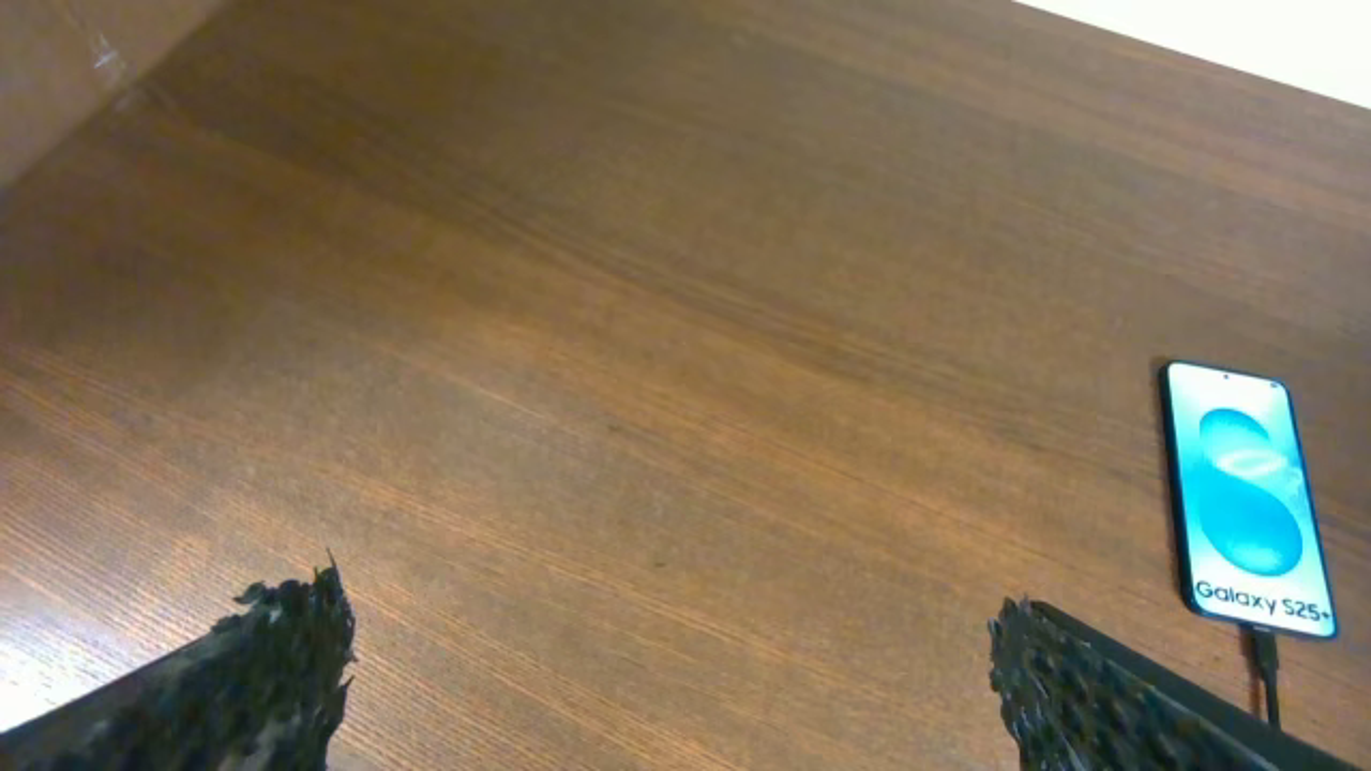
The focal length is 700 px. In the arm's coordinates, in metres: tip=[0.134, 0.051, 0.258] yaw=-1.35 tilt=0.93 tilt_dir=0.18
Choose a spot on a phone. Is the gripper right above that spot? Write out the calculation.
Phone: at (1254, 575)
Going straight down, the gripper lands at: (654, 707)
Gap right in the image ≈ 0.329 m
Gap up in the image ≈ 0.069 m
Image right, in the arm's axes = (cos(yaw), sin(yaw)) = (cos(-1.35), sin(-1.35)) = (0.219, -0.976)
Image up, in the arm's axes = (-sin(yaw), cos(yaw)) = (0.976, 0.219)
Move = gap right × image right + gap up × image up = 0.329 × (0.219, -0.976) + 0.069 × (0.976, 0.219) = (0.139, -0.306) m
New position = tip + move = (0.134, 0.051) + (0.139, -0.306) = (0.273, -0.255) m
Distance to move = √(0.139² + (-0.306)²) = 0.336 m
Lined up (within 0.02 m)? 0.336 ≥ 0.02, so no
